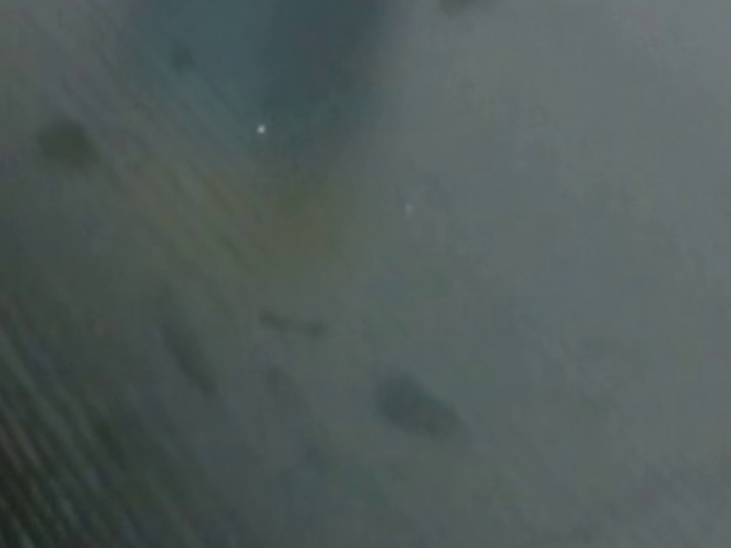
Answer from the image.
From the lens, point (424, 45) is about 36.1 centimetres away.
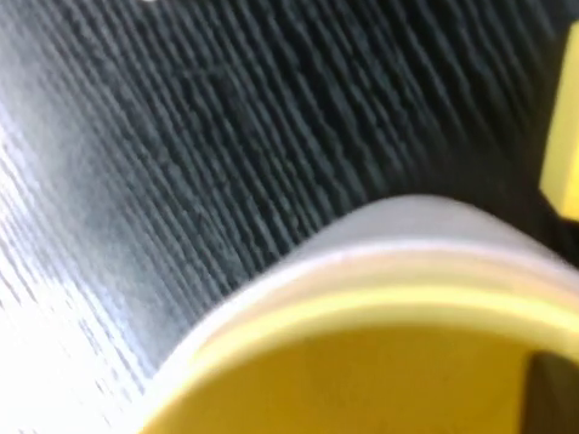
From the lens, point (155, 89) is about 20.2 centimetres away.
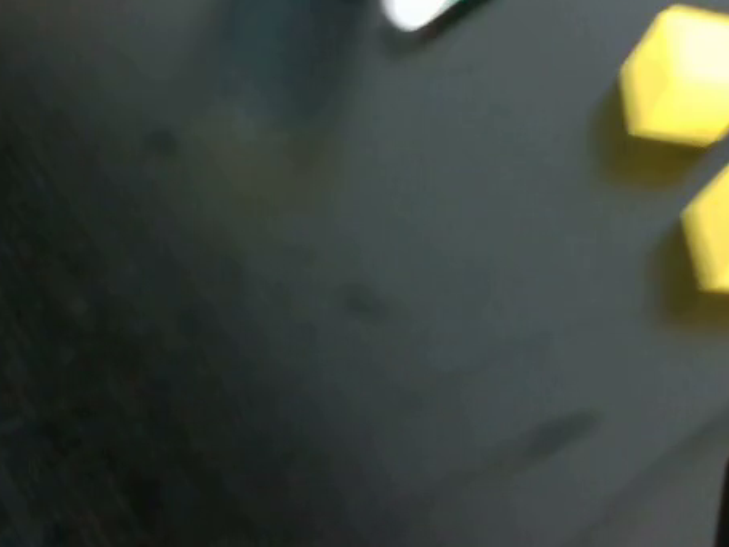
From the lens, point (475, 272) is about 34.8 centimetres away.
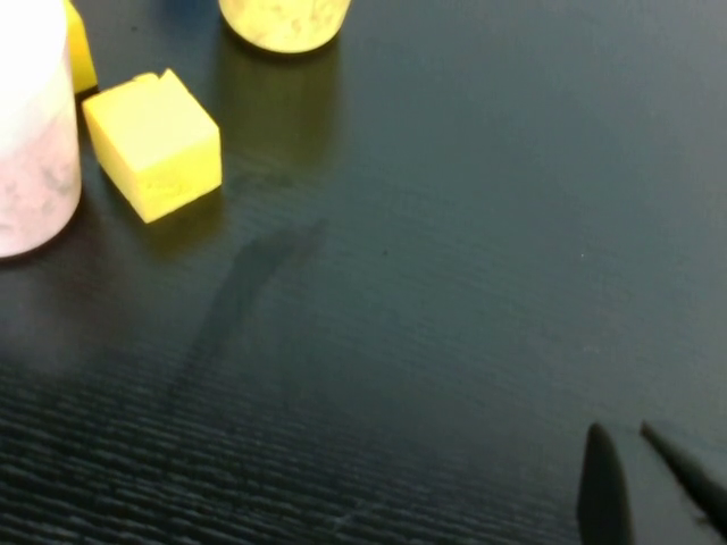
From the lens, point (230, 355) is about 26.5 centimetres away.
